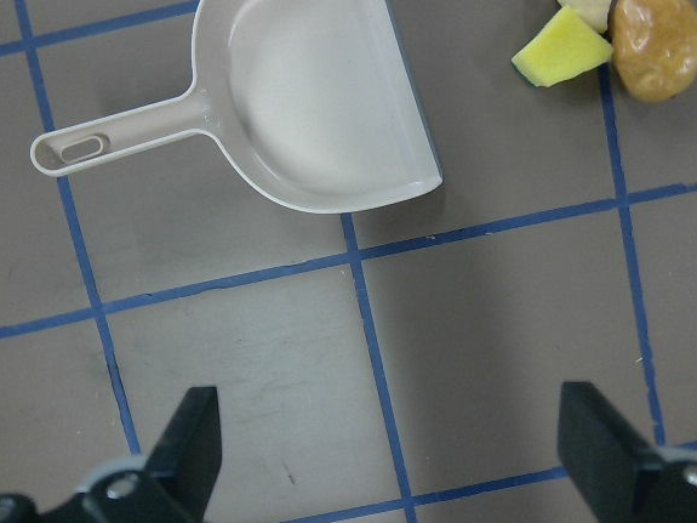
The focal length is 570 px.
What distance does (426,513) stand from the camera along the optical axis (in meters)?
0.536

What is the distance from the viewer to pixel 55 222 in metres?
0.506

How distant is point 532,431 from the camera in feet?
1.719

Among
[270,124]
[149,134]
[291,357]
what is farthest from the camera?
[291,357]

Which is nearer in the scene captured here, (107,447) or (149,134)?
(149,134)

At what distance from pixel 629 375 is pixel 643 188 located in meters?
0.169

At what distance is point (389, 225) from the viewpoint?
1.648ft

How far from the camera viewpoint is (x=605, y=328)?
51.1cm

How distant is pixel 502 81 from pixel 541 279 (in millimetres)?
177

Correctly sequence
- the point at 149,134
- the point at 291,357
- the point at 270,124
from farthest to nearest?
the point at 291,357, the point at 270,124, the point at 149,134

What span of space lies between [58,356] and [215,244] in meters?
0.180

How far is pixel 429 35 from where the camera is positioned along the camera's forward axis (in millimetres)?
482

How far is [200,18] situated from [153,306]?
25.0cm

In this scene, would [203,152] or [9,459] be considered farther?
[9,459]

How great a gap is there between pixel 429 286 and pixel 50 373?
0.358m

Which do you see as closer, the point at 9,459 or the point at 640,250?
the point at 640,250

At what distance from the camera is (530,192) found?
49.7cm

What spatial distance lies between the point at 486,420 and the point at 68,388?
1.269 feet

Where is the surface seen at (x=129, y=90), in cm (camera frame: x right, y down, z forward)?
(-19.1, -14.9, 49.1)

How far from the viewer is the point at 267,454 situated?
53.1cm

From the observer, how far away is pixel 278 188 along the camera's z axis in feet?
1.567

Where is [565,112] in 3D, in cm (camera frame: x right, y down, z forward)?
(18.8, -13.0, 49.0)

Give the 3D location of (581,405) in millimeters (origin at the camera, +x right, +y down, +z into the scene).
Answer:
(53, 33, 130)
